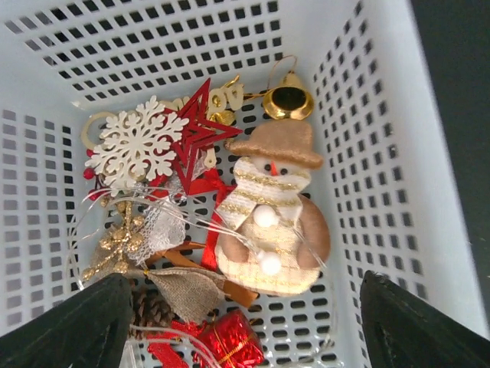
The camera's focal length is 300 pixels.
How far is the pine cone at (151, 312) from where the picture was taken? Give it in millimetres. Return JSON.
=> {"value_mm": 210}
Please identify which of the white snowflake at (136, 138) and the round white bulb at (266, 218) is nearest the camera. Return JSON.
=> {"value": "round white bulb"}
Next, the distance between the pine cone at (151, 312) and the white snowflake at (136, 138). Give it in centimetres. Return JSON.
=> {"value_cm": 14}
